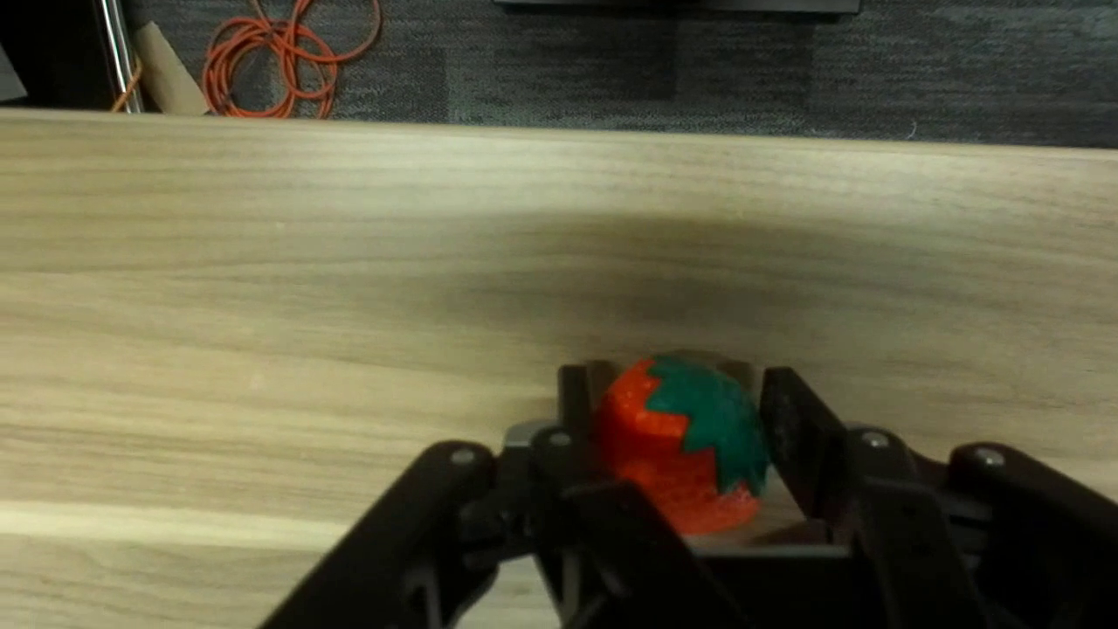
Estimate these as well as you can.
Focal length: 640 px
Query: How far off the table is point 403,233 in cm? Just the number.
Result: 0.0
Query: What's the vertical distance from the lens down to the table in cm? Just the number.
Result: 17.2
